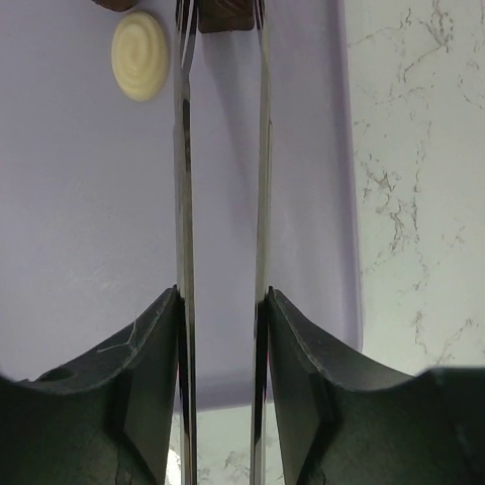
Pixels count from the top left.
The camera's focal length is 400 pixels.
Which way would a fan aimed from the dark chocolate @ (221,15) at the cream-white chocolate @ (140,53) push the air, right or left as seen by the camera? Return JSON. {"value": "left"}
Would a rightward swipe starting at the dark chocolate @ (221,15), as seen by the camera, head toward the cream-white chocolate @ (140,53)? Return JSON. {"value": "no"}
